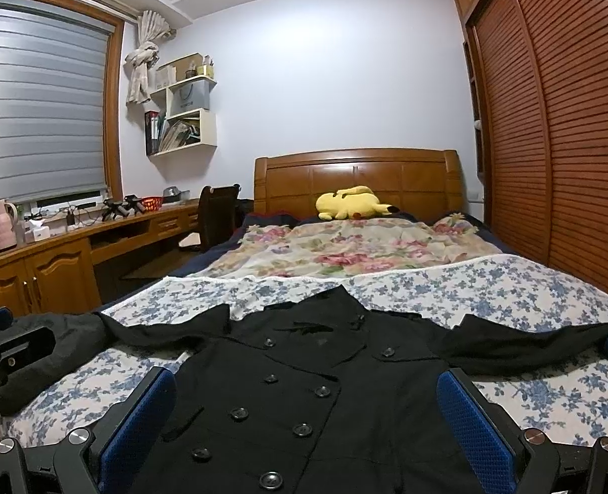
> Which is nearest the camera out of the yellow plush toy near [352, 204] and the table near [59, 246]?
The table
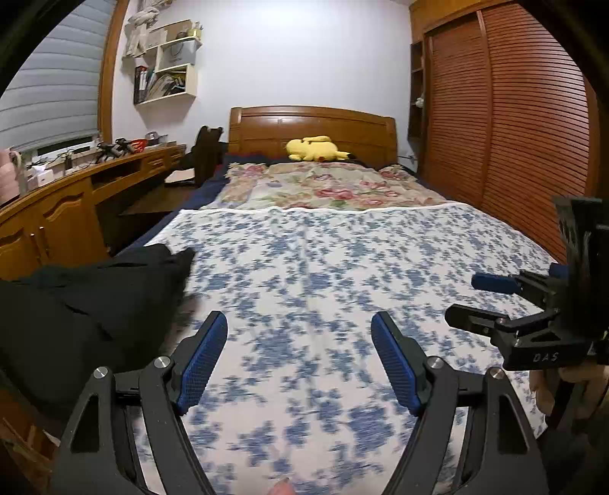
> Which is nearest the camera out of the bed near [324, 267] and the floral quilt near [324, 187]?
The bed
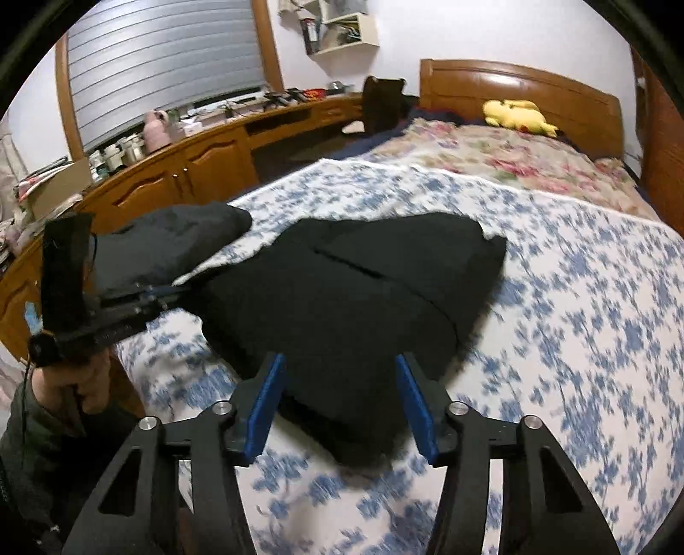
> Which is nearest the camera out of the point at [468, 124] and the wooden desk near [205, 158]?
The wooden desk near [205, 158]
